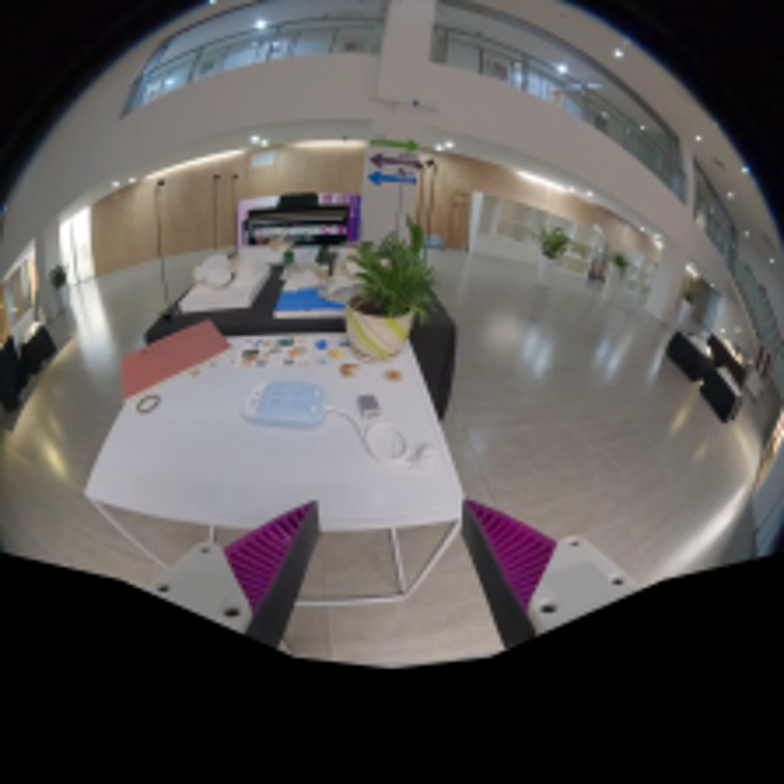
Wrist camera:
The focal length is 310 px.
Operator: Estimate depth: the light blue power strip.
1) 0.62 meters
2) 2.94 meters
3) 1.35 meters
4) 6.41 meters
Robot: 1
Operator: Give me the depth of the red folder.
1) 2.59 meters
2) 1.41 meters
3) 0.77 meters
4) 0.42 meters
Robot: 3
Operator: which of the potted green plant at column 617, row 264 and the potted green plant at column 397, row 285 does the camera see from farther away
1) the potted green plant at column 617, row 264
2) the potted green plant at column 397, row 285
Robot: 1
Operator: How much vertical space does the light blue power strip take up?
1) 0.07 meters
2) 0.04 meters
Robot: 2
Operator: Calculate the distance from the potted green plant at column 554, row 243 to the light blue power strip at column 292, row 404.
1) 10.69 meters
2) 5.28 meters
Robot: 2
